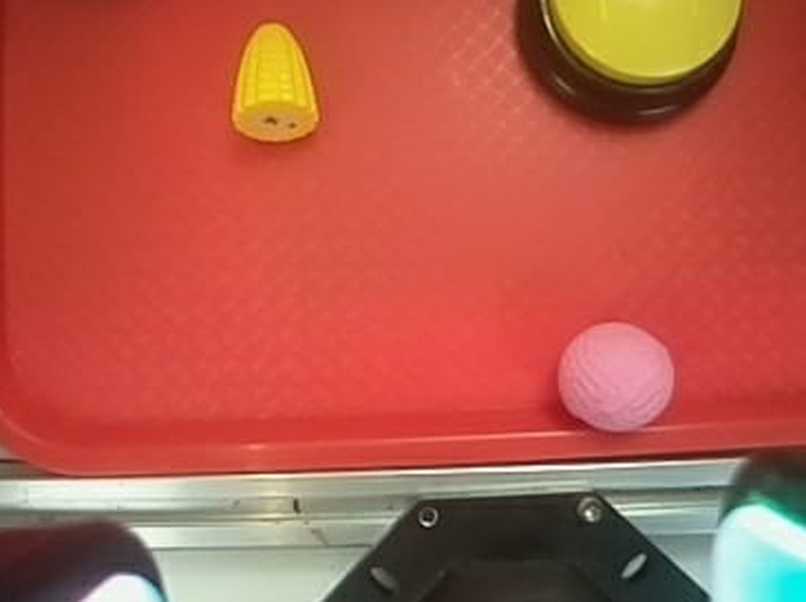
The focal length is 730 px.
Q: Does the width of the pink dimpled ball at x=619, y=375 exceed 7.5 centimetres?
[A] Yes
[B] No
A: B
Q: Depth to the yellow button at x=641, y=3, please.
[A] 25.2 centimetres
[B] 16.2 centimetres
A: A
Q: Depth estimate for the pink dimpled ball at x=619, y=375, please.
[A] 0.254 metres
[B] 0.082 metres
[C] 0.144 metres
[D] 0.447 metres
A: A
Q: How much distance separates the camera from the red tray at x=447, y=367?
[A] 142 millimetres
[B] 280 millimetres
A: B
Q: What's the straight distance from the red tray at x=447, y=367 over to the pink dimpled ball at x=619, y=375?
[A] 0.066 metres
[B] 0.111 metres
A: A
